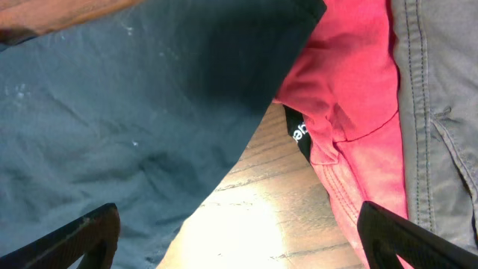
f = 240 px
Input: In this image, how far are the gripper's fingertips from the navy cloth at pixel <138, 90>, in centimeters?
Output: 15.2 centimeters.
